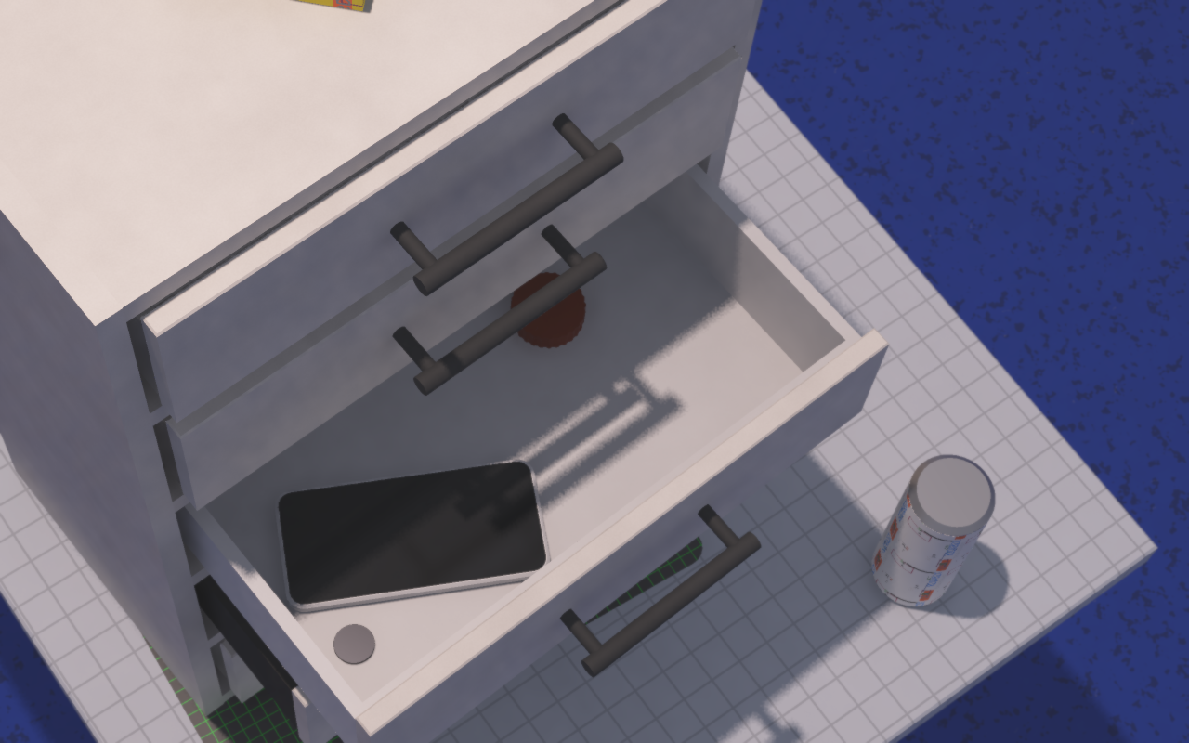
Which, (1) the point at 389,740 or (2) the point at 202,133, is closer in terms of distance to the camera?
(2) the point at 202,133

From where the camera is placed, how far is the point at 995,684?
2120 millimetres

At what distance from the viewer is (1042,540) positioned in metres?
1.507

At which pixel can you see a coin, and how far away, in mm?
(354, 644), 1204 mm

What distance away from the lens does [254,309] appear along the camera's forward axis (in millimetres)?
992

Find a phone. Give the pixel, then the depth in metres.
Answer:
[411,535], 1.226 metres

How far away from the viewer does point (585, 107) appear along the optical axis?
42.08 inches

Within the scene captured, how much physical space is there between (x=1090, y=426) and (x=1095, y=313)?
127mm

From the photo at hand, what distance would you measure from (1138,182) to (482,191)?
145.0cm

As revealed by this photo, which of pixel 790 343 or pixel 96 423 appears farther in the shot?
pixel 790 343

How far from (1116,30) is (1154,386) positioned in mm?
425

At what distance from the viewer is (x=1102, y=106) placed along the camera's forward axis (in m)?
2.407

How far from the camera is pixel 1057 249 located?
2.327 metres

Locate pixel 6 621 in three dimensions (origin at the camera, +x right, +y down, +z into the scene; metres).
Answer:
(-0.537, 0.229, 2.080)

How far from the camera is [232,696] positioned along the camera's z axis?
1423 millimetres

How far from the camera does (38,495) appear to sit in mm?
1454

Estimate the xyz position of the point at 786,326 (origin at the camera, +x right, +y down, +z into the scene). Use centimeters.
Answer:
(10.8, -2.5, 127.7)

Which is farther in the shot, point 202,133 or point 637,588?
point 637,588

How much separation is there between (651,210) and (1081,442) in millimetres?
1018
